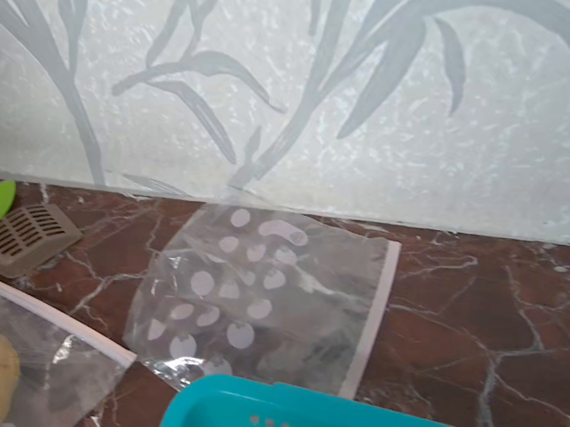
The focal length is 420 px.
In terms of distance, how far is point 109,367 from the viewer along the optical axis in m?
0.391

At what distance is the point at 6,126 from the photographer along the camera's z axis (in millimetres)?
562

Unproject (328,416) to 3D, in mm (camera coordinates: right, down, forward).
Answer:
(25, 118, 266)

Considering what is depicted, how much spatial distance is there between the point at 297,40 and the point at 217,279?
0.247 metres

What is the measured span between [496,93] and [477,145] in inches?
2.21

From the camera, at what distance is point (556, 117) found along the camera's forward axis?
17.94 inches

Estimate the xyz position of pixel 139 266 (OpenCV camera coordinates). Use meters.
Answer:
(-0.172, 0.058, 0.478)

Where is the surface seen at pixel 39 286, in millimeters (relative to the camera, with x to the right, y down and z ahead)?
(-282, 78, 453)

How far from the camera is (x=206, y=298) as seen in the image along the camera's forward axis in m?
0.433

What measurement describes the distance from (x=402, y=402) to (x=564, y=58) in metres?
0.325

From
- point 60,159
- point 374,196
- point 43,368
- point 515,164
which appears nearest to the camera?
point 43,368

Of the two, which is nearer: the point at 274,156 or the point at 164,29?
the point at 164,29

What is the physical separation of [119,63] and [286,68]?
19.8 centimetres

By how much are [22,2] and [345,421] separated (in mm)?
510

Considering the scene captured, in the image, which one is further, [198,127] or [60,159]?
[60,159]

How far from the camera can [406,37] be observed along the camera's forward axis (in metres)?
0.426

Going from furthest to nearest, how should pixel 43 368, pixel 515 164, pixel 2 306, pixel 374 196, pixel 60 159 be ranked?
pixel 60 159 → pixel 374 196 → pixel 515 164 → pixel 2 306 → pixel 43 368

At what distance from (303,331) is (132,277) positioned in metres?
0.203

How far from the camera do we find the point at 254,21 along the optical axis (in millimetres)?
434

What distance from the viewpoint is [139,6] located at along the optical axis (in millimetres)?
437

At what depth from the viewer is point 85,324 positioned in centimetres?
42.2

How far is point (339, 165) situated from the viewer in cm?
52.8

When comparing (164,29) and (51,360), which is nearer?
(51,360)
